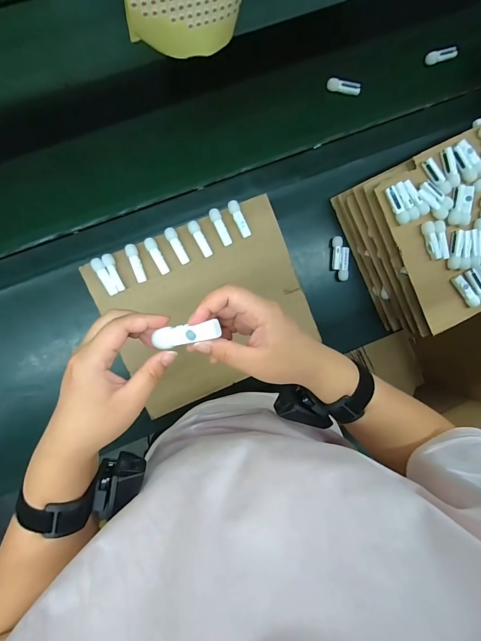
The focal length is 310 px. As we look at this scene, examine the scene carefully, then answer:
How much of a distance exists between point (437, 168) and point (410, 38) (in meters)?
0.301

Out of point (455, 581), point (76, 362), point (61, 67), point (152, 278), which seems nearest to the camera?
point (455, 581)

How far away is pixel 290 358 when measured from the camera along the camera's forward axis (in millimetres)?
261

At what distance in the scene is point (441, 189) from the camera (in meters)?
0.509

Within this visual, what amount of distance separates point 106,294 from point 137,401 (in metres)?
0.328

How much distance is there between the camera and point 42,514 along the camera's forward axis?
0.831 feet

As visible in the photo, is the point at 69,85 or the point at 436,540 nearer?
the point at 436,540

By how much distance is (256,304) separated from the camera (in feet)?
0.825

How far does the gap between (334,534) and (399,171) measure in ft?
1.839

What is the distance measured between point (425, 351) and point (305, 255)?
68.0 centimetres

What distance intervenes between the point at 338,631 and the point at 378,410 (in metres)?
0.205

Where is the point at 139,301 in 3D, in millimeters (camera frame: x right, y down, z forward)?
(-176, -33, 537)

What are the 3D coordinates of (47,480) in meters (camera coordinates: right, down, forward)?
(-0.157, 0.131, 0.250)

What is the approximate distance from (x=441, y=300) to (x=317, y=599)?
1.732 ft

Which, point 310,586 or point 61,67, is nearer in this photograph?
point 310,586

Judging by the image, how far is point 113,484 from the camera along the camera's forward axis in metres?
0.283

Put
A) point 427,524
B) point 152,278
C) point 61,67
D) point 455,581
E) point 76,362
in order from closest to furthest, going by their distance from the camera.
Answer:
1. point 455,581
2. point 427,524
3. point 76,362
4. point 152,278
5. point 61,67

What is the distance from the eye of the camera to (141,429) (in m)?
0.558

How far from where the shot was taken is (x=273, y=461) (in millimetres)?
253

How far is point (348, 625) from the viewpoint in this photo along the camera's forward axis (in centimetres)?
15.4

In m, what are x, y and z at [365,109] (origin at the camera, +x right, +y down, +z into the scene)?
(0.249, -0.418, 0.613)

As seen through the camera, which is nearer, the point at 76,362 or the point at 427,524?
the point at 427,524

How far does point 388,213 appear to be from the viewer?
518 mm
